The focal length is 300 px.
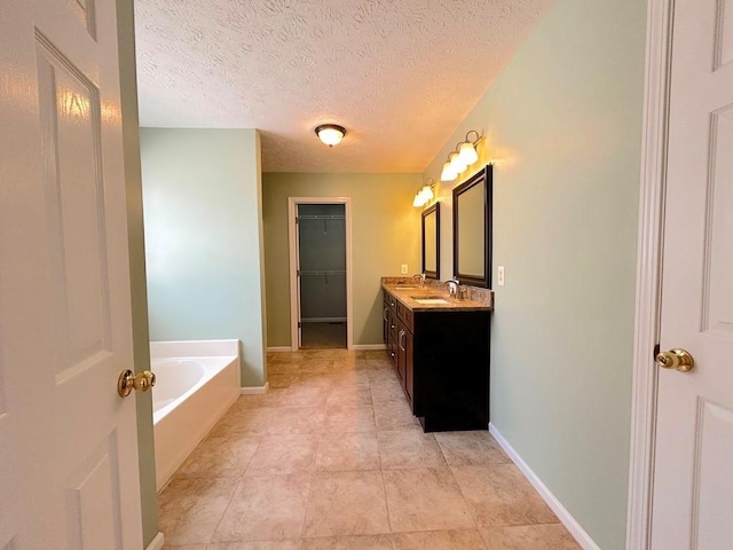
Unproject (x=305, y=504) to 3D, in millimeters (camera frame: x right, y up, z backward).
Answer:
(-299, -1121, -1481)

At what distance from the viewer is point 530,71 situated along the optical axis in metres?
1.55

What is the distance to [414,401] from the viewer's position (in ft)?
6.92

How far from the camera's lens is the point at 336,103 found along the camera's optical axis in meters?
2.20

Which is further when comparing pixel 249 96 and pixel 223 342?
pixel 223 342

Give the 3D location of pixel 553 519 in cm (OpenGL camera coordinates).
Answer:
(85, -111, -138)

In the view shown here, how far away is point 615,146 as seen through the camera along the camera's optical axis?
106 cm

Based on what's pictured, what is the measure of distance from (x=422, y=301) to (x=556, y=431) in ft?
3.99

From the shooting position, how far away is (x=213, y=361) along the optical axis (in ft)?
8.62

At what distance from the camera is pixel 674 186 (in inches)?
34.0

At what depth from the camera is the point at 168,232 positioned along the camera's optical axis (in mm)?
2648

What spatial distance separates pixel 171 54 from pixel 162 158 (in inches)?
45.3

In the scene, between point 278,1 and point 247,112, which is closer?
point 278,1

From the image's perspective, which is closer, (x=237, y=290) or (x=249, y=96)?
(x=249, y=96)

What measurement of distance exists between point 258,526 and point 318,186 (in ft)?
11.4

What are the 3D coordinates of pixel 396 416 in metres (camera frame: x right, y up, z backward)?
(0.23, -1.09, -2.33)

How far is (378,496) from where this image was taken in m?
1.53

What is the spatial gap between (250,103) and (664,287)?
2509 millimetres

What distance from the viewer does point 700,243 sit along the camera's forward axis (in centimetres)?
80

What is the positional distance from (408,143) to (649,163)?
2338 millimetres

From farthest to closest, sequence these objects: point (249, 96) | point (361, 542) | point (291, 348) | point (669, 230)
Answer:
point (291, 348)
point (249, 96)
point (361, 542)
point (669, 230)

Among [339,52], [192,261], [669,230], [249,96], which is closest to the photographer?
[669,230]

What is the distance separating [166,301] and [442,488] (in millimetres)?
2596
